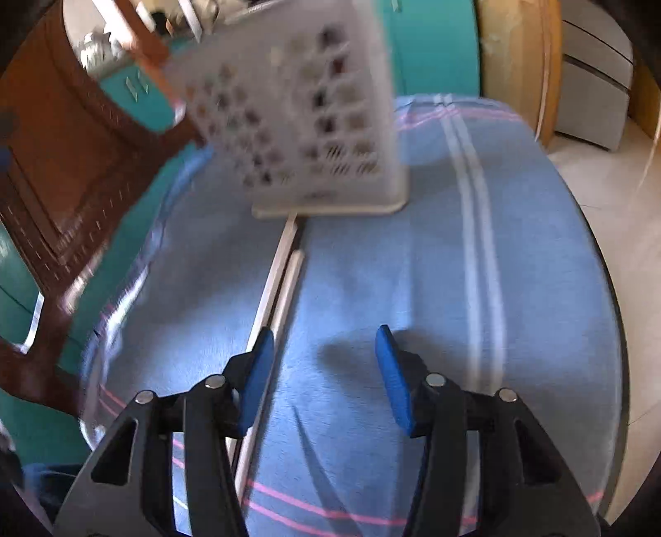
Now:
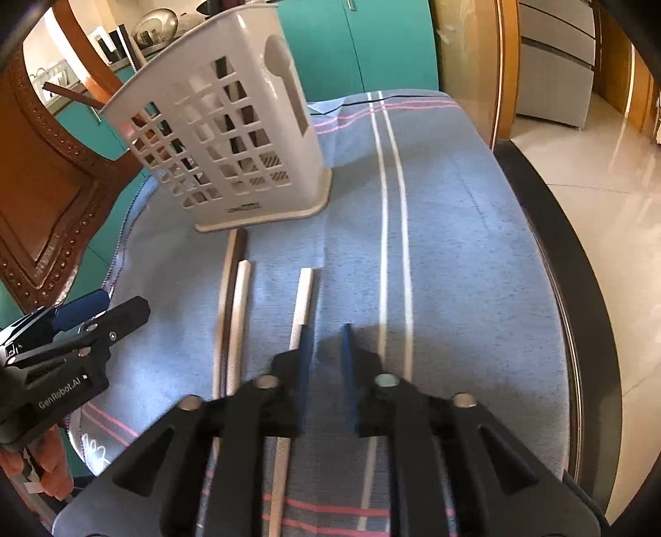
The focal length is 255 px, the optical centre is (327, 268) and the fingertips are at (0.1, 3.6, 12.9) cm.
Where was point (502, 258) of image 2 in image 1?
[577, 278]
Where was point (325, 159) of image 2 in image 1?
[402, 157]
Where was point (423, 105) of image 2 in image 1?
[491, 115]
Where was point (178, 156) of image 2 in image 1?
[250, 130]
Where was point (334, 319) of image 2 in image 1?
[419, 324]
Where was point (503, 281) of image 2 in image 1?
[579, 300]
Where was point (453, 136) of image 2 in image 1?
[525, 152]
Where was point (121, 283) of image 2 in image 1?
[158, 264]
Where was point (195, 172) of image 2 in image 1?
[266, 150]
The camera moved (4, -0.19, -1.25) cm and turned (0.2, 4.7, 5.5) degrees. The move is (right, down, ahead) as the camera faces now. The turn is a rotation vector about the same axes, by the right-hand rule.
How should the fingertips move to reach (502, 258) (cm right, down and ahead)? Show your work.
Same point in image 1: (577, 278)
Lens distortion: too large to triangulate
Depth ≈ 12.0 cm
Right of the camera ≈ 10.0 cm
Down from the camera ≈ -0.6 cm
From the fingertips = (right, down, depth) - fingertips = (10.0, -0.6, 12.0) - (0.1, 3.6, 12.9) = (9.9, -4.2, -0.9) cm
If I closed now, would that point be between the fingertips? no
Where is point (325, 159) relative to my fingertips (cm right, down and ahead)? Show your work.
Same point in image 1: (402, 157)
Lens distortion: too large to triangulate
Depth ≈ 22.8 cm
Right of the camera ≈ -0.2 cm
Down from the camera ≈ -10.4 cm
From the fingertips = (right, down, depth) - fingertips = (-0.2, -10.4, 22.8) - (0.1, 3.6, 12.9) = (-0.3, -14.0, 9.9) cm
If I closed now, would that point be between the fingertips? no
